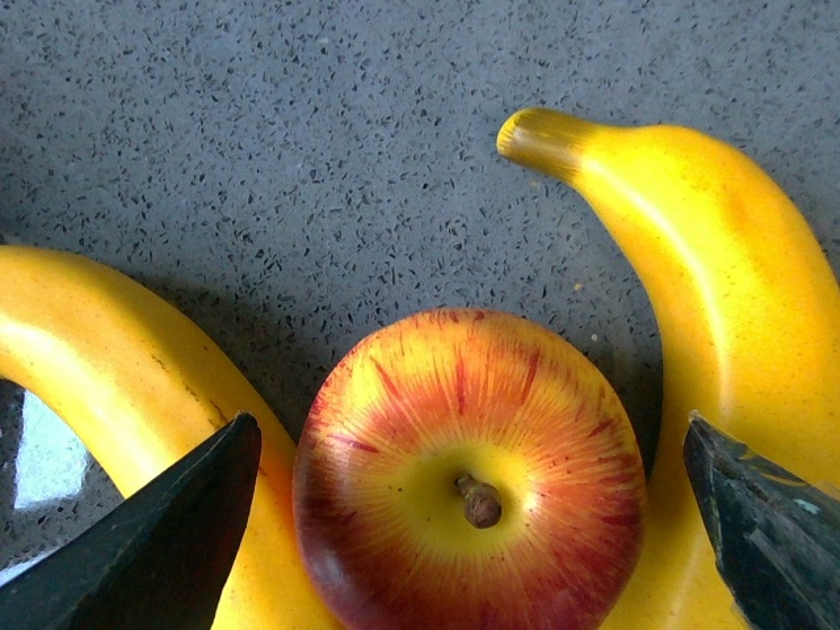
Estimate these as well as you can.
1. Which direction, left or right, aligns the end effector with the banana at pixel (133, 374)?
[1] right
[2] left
2
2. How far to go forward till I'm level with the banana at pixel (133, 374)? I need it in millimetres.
22 millimetres
